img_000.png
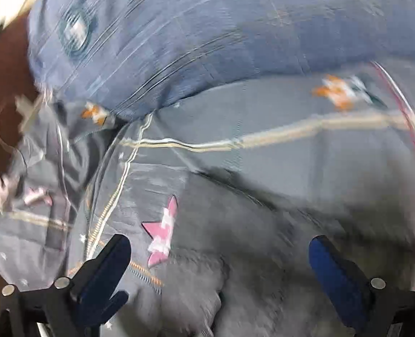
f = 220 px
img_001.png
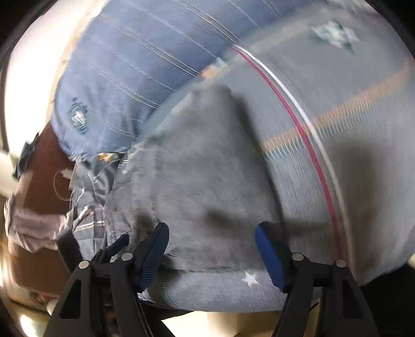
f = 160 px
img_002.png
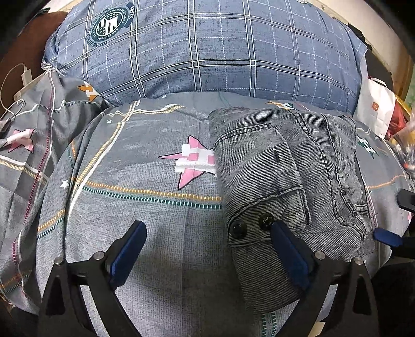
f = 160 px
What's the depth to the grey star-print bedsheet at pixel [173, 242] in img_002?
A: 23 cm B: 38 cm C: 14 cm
C
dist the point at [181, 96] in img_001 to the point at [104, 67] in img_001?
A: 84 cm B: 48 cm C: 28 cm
C
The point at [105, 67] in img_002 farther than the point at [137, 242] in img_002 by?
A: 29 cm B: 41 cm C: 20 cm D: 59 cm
C
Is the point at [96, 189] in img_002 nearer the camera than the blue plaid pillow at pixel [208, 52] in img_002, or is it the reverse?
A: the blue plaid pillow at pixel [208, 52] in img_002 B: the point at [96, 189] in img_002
B
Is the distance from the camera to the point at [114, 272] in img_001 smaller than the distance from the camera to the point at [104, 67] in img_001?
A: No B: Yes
B
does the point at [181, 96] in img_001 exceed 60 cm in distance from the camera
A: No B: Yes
A
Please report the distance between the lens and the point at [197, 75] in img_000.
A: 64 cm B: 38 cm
B
